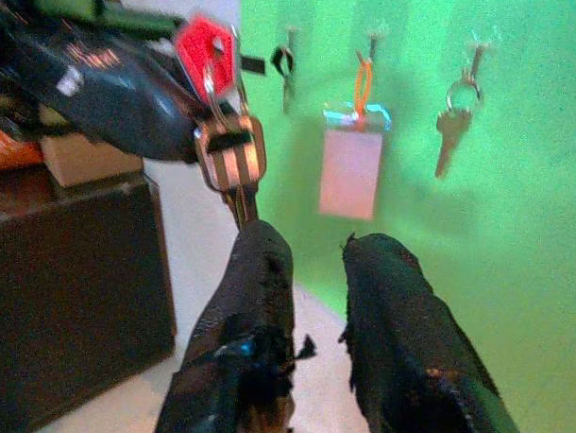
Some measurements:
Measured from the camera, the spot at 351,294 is 81 mm away.
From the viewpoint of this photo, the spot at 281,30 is 343 mm away.
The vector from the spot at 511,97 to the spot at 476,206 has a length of 73 mm.
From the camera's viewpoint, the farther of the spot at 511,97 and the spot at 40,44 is the spot at 511,97.
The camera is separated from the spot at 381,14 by 264 mm.
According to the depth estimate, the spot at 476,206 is 256 mm from the camera.
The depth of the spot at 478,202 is 254 mm.
